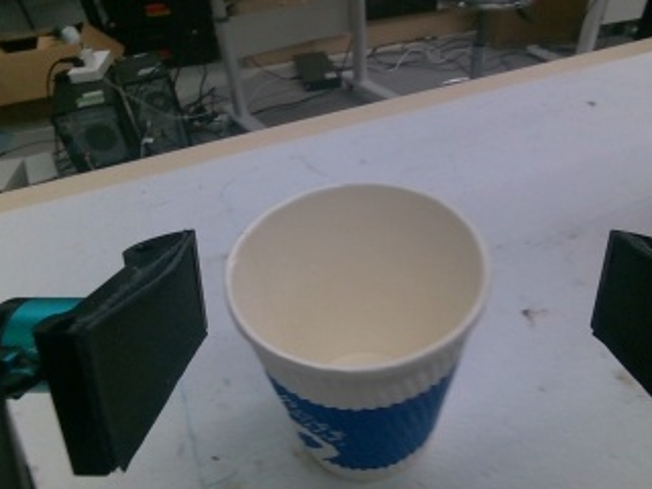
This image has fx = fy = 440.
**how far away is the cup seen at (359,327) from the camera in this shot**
0.196 m

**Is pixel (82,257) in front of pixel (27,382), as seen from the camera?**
Nope

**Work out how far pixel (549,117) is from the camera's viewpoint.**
0.389 m

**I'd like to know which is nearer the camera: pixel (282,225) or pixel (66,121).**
Pixel (282,225)

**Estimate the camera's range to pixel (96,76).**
1.456 m

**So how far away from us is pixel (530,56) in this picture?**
2.284 m

